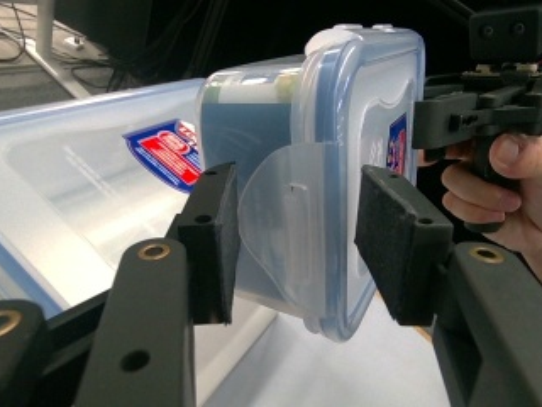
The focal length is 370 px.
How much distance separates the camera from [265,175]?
125 mm

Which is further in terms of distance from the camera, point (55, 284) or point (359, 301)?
point (359, 301)

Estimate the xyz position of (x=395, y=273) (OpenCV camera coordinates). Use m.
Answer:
(0.029, 0.017, 0.086)

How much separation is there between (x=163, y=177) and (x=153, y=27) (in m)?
1.591

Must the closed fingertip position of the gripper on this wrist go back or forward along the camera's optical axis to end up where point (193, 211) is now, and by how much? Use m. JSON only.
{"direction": "back", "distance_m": 0.025}

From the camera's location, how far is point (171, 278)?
0.068 m

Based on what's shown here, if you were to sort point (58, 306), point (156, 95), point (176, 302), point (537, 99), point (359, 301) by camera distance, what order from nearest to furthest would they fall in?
point (176, 302) → point (58, 306) → point (359, 301) → point (537, 99) → point (156, 95)

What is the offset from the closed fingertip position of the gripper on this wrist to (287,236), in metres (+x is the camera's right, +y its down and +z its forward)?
(-0.005, 0.010, 0.018)

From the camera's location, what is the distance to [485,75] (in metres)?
0.230

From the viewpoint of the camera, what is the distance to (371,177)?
101 millimetres

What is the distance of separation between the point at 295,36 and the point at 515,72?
113.0 centimetres

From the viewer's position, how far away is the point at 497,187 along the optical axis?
0.767 feet

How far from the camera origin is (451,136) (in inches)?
7.23

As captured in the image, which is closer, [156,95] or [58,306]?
[58,306]

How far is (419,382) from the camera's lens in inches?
20.19

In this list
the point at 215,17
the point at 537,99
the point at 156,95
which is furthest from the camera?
the point at 215,17

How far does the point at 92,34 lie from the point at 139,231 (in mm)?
1859

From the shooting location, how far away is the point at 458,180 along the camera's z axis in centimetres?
24.7

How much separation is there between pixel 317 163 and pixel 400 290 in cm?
4.3

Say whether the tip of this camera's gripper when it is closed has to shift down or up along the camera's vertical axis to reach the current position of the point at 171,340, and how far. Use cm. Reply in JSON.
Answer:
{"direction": "down", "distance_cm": 1.8}

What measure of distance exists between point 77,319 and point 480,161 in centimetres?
24.3

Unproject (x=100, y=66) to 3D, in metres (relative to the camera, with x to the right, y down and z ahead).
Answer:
(-0.864, -0.692, 1.865)

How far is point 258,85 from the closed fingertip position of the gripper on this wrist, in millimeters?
43

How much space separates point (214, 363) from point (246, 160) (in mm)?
122

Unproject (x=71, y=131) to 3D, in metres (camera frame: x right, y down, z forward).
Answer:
(-0.095, -0.034, 0.175)

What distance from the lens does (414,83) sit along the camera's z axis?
0.174 metres

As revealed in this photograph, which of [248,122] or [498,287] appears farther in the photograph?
[248,122]
